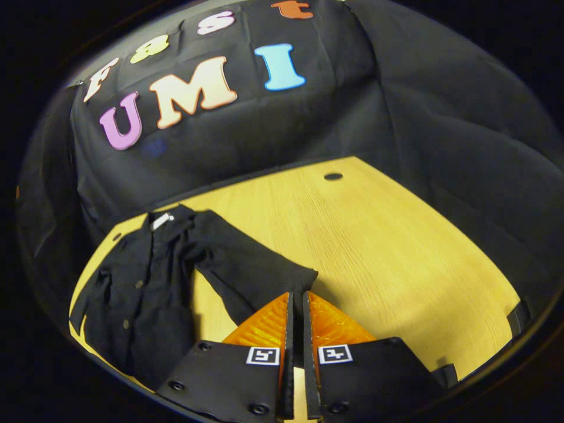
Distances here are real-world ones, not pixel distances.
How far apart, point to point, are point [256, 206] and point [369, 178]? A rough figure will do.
32cm
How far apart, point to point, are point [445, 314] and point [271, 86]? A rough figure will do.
90cm
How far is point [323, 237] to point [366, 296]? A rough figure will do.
15cm
